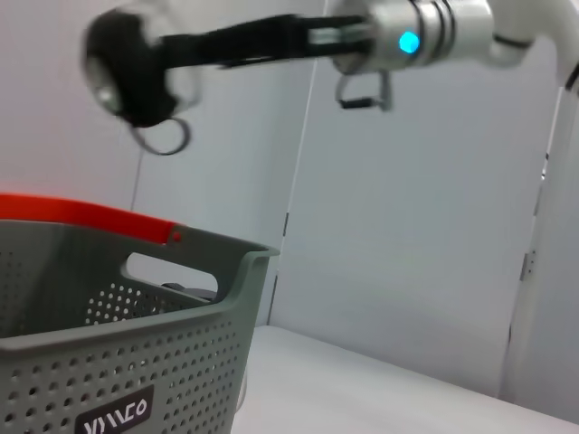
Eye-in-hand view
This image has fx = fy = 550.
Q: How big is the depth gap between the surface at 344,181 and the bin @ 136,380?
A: about 64.2 cm
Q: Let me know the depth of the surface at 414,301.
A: about 90.1 cm
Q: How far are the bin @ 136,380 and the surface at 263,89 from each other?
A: about 61.8 cm
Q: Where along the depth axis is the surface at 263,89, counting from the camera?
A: about 85.3 cm
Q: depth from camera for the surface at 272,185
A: about 92.8 cm
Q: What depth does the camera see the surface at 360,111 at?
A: about 94.9 cm
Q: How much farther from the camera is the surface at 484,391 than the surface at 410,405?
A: about 14.2 cm
